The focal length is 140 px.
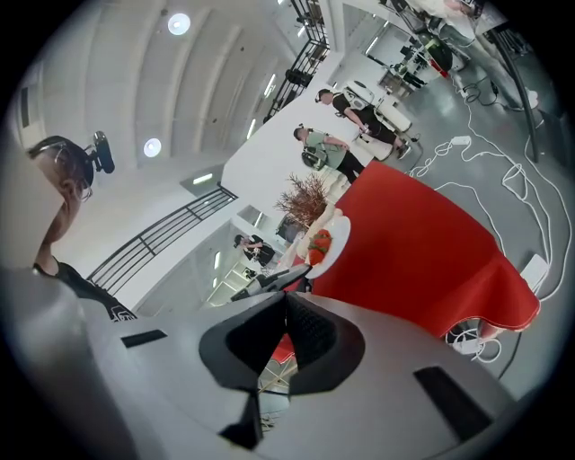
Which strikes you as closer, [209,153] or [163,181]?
[163,181]

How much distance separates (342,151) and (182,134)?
5.341m

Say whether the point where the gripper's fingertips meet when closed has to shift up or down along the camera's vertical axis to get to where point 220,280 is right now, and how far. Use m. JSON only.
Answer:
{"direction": "down", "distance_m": 2.212}

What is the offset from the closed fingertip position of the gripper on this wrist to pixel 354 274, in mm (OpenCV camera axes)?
(139, 39, 139)

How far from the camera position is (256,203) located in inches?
160.47

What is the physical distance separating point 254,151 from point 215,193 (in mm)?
1986

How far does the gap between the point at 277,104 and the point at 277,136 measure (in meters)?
2.254

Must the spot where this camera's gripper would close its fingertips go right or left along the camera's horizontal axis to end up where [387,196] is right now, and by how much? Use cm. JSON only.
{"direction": "right", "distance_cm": 25.1}

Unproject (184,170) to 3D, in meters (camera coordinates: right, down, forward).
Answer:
(-3.749, -2.107, 4.030)

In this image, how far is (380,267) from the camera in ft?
0.633

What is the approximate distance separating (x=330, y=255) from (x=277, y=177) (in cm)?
349.6

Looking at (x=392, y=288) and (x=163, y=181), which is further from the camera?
(x=163, y=181)

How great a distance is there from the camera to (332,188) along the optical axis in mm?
3023

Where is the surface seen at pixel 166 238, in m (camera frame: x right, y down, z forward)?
(-2.905, 0.252, 2.623)

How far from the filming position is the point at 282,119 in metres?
2.711

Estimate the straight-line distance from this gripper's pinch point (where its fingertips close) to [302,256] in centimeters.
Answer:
51.0

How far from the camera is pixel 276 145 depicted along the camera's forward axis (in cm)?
304.8

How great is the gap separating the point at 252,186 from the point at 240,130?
3288 millimetres

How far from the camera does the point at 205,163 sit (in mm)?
4614

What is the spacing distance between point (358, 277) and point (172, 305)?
5206 mm

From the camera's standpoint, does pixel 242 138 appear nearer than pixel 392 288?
No

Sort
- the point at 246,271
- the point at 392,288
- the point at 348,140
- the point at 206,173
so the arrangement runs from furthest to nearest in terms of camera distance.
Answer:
the point at 246,271
the point at 206,173
the point at 348,140
the point at 392,288

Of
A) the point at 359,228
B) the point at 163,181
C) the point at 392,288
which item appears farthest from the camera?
the point at 163,181

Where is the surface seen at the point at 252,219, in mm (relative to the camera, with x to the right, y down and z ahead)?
(-1274, -300, 4753)

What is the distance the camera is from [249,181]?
149.91 inches

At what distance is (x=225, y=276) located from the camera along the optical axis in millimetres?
5395

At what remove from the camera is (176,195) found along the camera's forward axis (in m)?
3.431
